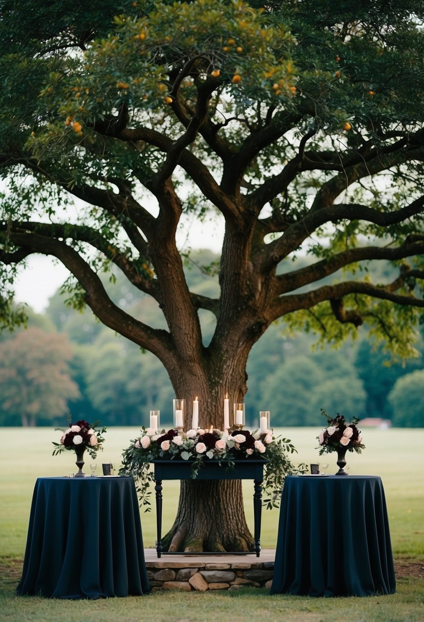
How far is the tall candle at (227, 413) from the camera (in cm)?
959.4
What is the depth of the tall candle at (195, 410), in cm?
951.6
